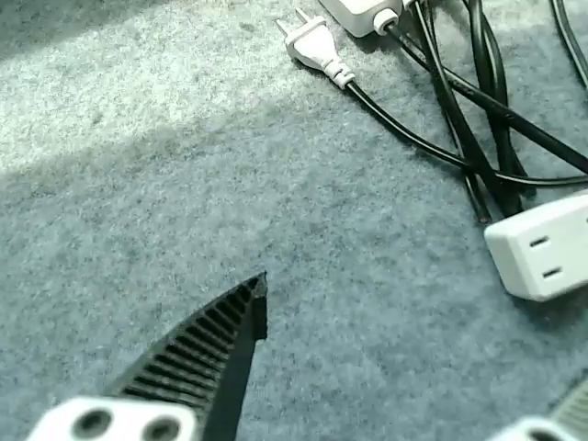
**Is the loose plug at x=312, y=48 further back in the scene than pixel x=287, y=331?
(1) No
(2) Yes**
2

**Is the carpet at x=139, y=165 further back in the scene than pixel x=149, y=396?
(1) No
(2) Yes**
2

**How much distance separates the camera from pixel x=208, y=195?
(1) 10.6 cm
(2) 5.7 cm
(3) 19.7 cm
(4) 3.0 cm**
3

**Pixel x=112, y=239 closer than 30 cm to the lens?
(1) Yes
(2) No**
1

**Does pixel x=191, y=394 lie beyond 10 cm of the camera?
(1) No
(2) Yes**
1

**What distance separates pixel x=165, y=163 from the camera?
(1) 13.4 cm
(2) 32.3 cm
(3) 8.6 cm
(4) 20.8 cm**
4

